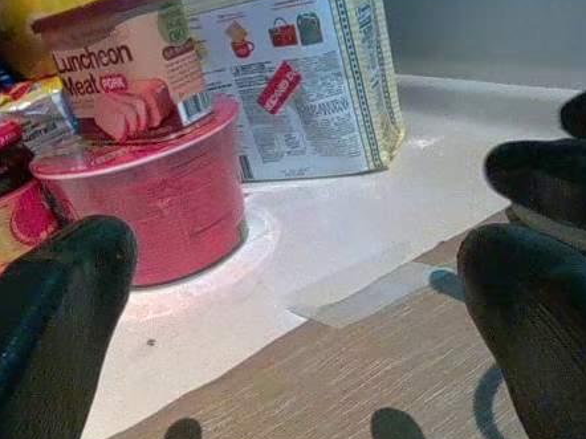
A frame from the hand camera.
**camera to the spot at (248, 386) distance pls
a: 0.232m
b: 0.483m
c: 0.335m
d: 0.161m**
a

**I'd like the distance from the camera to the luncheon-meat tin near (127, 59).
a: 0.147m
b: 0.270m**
b

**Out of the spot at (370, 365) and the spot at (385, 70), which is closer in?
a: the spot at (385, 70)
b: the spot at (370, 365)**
b

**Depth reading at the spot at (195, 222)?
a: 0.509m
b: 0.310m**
b

